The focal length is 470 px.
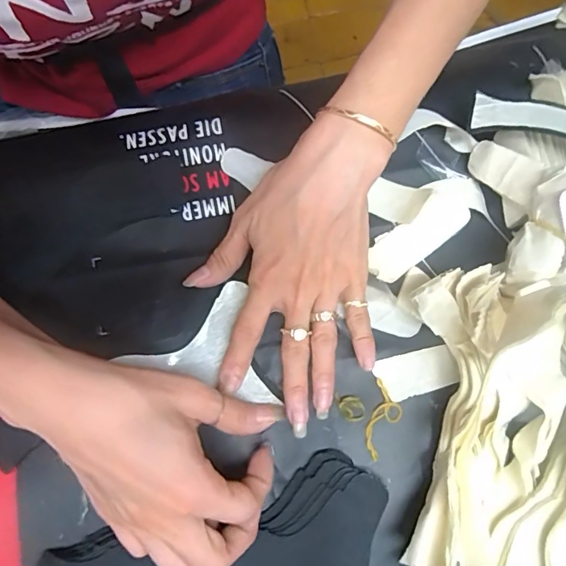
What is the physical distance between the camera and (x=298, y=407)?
0.283m

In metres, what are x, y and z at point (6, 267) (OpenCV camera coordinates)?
(-0.180, -0.010, 0.327)

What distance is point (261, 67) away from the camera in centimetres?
47.4

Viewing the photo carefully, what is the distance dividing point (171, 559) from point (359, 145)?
9.58 inches

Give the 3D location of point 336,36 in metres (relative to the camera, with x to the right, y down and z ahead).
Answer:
(0.139, -0.604, 1.130)

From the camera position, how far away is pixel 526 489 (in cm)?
25.6

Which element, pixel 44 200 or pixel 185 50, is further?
pixel 185 50

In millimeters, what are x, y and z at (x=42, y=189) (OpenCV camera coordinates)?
(-163, -65, 338)

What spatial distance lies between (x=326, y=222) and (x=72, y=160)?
0.626 feet

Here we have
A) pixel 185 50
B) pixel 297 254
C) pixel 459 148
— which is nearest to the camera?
pixel 297 254

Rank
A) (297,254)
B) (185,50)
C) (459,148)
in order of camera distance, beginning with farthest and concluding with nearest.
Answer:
1. (185,50)
2. (459,148)
3. (297,254)

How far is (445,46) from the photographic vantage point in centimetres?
26.7

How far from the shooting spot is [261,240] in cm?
28.8

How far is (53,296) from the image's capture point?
1.068 ft

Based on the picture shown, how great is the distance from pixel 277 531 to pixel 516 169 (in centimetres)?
26.4

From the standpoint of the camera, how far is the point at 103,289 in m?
0.326

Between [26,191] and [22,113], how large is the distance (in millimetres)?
148

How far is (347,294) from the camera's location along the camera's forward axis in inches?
11.48

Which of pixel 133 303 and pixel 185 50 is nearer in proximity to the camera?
pixel 133 303

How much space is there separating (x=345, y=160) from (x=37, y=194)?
0.219 metres

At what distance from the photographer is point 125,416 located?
233 millimetres

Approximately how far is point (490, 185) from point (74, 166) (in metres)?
0.284
